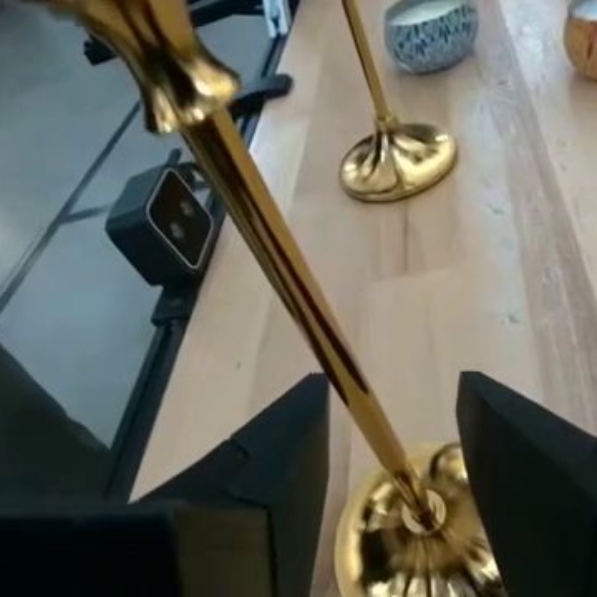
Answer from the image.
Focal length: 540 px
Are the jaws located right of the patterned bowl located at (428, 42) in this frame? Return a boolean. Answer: False
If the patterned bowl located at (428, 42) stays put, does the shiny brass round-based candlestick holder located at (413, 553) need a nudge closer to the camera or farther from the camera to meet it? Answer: Farther.
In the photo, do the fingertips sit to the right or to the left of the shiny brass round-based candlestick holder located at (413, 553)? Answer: Left.
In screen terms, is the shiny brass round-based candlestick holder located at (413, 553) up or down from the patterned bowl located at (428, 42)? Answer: Down.
